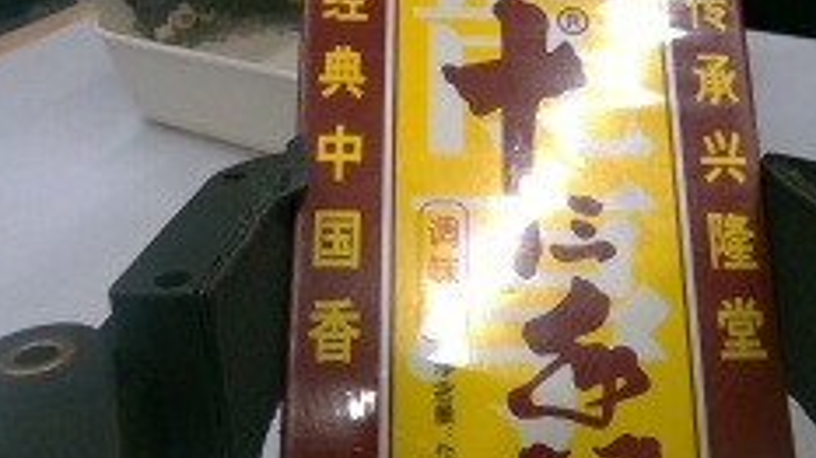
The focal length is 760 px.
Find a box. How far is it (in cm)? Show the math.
Location: (534, 330)
Edges: (313, 166), (758, 166)
Apparent size = 758 − 313 = 445 px
True size ≈ 5.1 cm
Depth = focal length × true size / apparent size = 760 × 5.1 / 445 = 8.7 cm
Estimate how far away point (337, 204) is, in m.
0.085
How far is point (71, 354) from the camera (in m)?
0.061
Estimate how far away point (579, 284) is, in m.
0.083
